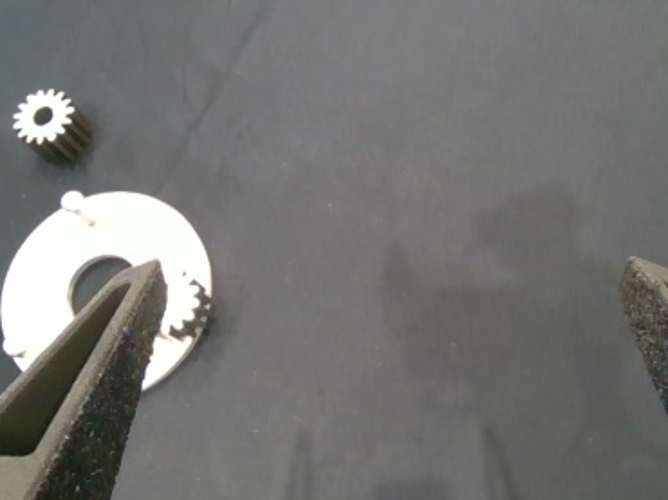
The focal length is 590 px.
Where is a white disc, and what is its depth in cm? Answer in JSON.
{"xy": [111, 224], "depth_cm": 38.8}
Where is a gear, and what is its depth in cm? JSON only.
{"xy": [51, 123], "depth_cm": 39.7}
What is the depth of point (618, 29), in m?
0.396
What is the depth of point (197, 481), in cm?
34.6
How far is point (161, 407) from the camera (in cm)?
36.0
